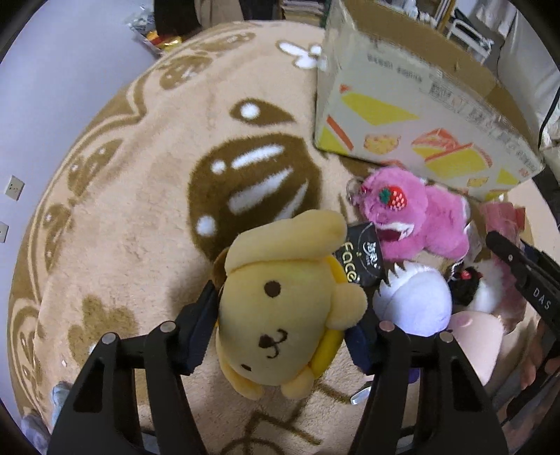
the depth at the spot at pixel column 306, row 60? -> Maybe 21.7 centimeters.
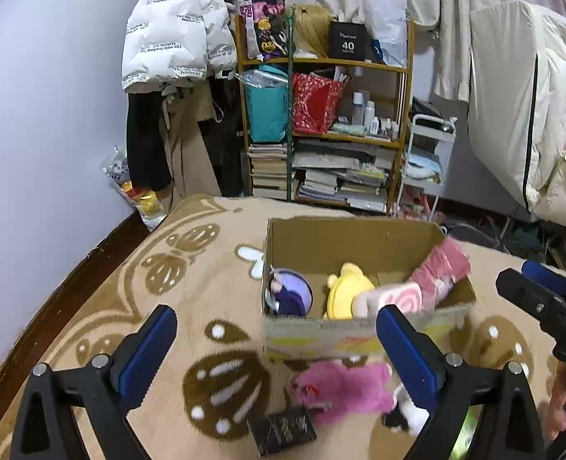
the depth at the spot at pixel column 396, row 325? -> Maybe 8.9 centimeters.
